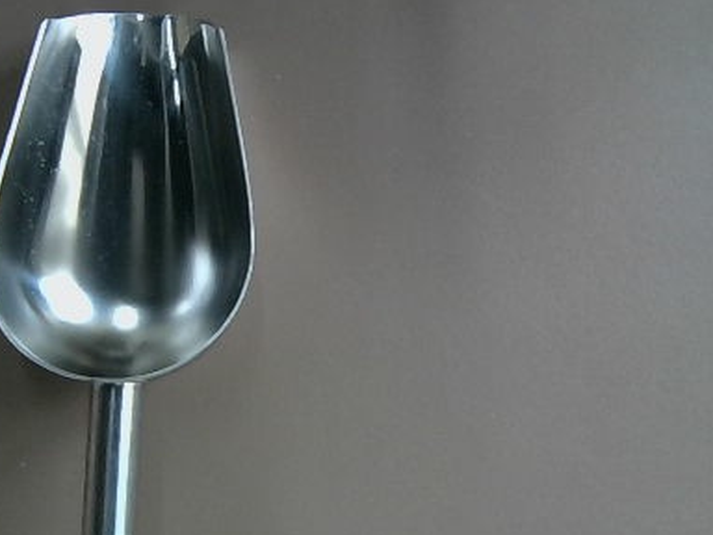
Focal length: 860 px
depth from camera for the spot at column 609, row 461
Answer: 13.6 inches
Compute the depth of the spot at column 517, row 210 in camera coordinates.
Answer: 13.6 inches
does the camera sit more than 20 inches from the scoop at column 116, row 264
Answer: No
